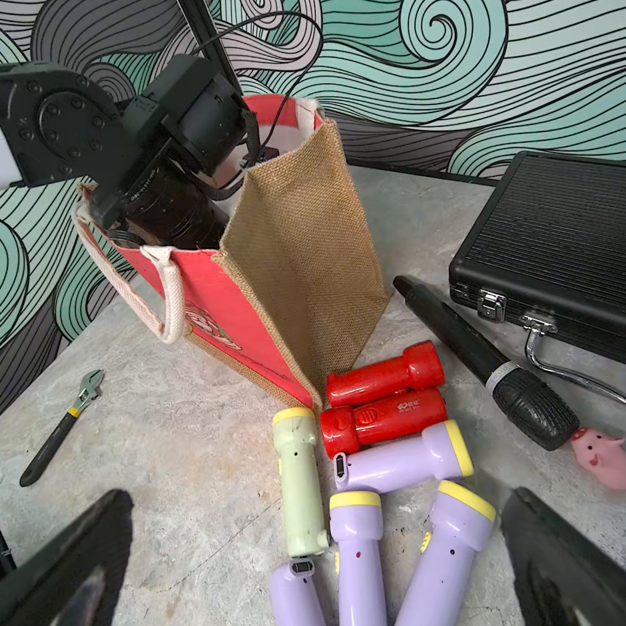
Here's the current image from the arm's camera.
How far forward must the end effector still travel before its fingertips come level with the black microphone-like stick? about 23.8 centimeters
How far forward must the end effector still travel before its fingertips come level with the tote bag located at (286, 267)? about 26.7 centimeters
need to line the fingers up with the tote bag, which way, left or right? left
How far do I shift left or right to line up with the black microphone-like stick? right 16.9 centimeters
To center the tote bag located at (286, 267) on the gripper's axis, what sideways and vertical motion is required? left 2.3 centimeters and down 4.6 centimeters
